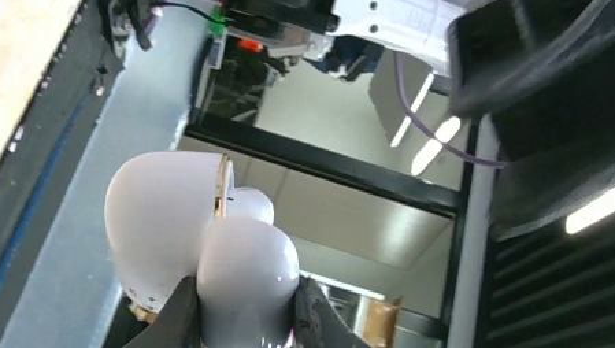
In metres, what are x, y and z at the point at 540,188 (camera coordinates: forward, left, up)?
(0.184, -0.069, -0.005)

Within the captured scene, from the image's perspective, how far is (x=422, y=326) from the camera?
4.393 meters

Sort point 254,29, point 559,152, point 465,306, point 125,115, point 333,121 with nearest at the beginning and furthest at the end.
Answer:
1. point 559,152
2. point 254,29
3. point 125,115
4. point 465,306
5. point 333,121

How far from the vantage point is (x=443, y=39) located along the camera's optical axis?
537 millimetres

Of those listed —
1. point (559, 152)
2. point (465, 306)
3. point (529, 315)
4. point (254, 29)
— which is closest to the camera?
point (559, 152)

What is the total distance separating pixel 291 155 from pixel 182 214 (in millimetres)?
5099

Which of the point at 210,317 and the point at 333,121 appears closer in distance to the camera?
the point at 210,317

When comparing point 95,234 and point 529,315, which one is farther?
point 529,315

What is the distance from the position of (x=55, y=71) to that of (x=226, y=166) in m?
0.274

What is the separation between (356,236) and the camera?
5.251 meters

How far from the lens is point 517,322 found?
4.047m

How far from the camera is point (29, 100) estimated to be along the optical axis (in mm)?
341

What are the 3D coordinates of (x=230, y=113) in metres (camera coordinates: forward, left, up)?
(6.049, 0.795, 0.613)

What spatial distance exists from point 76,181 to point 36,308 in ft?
0.359

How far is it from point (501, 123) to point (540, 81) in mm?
59

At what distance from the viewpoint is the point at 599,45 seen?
0.180 m

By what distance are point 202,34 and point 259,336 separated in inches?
32.90

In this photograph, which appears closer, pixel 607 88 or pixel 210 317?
pixel 210 317

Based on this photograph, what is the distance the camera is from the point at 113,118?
0.529m

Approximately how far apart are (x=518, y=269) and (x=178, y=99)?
378.9 cm

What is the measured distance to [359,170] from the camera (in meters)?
5.291

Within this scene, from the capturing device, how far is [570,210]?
0.169 meters

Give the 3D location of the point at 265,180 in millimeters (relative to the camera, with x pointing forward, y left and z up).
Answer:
(5148, 380, -60)
